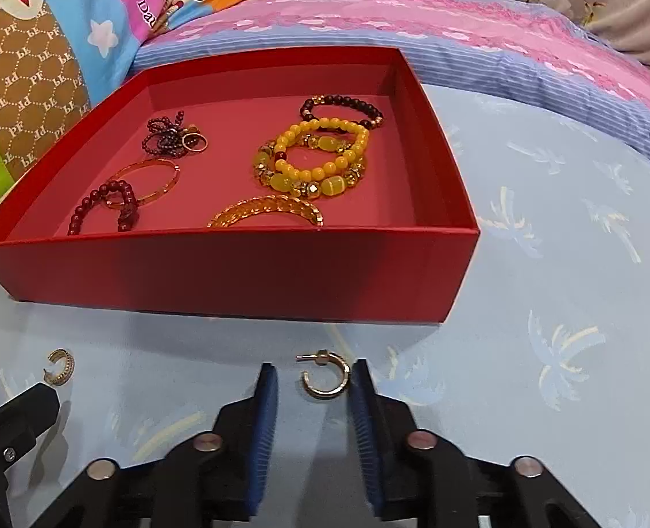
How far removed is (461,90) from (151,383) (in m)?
0.356

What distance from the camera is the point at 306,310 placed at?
0.134 metres

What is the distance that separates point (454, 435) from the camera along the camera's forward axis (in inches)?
4.26

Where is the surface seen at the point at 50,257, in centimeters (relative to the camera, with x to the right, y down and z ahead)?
(-11.6, -0.5, 11.8)

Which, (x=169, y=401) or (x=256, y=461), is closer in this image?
(x=256, y=461)

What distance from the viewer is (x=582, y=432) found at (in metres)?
0.101

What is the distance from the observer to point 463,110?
0.275 meters

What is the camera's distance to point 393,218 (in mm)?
179

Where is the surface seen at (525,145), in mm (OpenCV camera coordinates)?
(158, -96, 238)

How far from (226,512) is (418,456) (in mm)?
42

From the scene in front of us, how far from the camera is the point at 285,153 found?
0.700ft

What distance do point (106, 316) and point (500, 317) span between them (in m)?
0.181

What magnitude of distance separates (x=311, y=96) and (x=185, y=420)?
0.908 ft

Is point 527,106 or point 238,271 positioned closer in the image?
point 238,271

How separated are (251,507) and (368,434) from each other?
0.033m

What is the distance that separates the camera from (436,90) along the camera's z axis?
1.010 feet

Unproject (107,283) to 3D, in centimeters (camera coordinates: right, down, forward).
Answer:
(-9.2, 0.7, 13.0)

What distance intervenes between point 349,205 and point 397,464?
14.2cm

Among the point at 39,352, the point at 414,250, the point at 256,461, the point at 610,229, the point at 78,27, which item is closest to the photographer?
the point at 256,461

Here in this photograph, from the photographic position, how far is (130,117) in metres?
0.267

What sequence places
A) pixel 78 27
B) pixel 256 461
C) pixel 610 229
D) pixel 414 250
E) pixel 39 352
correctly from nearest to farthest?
pixel 256 461 → pixel 414 250 → pixel 39 352 → pixel 610 229 → pixel 78 27

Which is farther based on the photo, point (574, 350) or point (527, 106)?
point (527, 106)

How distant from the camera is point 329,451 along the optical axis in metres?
0.107
